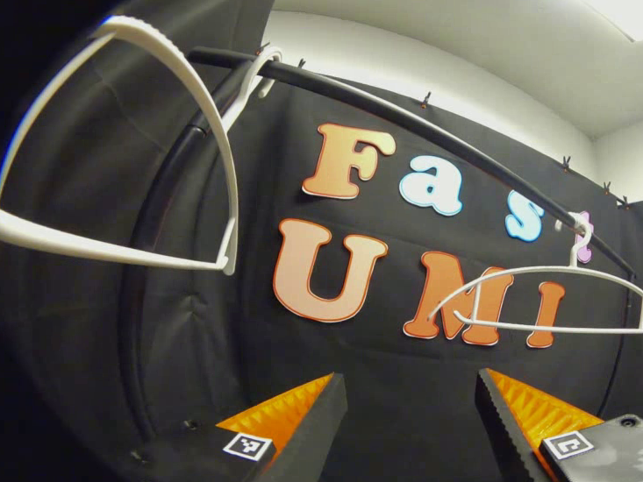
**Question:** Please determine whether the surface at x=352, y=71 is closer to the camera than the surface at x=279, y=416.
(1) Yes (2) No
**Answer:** (2)

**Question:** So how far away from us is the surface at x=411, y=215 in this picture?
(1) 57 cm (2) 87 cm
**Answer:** (2)

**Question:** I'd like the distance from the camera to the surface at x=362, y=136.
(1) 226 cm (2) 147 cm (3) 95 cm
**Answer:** (3)

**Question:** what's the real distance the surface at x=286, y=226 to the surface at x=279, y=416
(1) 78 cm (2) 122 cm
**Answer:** (1)

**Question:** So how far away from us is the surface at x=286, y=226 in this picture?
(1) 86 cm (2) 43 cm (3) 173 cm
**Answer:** (1)

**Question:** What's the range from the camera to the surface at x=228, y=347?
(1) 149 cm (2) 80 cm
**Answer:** (2)

